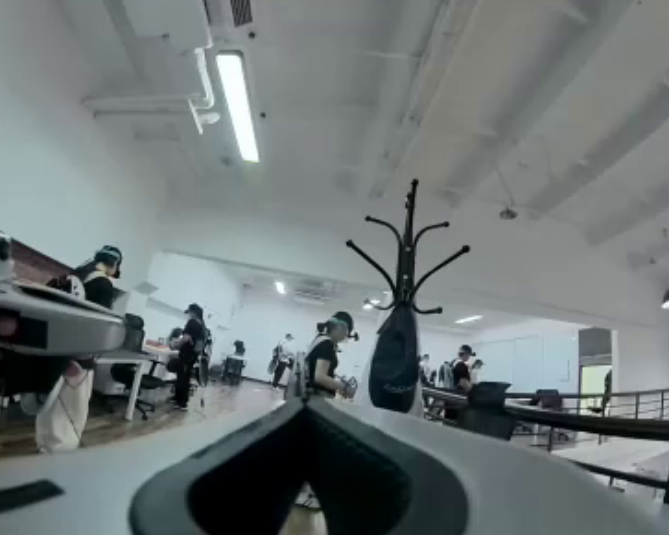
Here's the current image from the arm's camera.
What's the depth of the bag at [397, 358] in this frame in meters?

Depth: 0.69m.

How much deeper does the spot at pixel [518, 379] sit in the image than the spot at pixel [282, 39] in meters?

It's 2.47m deeper.

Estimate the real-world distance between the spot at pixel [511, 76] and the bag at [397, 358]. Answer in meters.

That's roughly 2.60m.

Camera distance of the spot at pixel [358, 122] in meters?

2.70m.

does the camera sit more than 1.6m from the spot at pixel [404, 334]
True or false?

False

